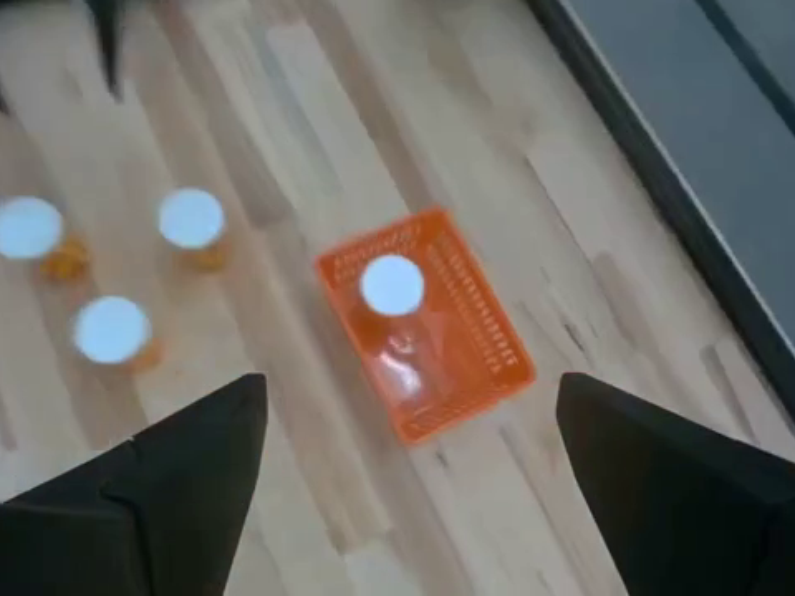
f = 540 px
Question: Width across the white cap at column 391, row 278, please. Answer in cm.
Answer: 4.4 cm.

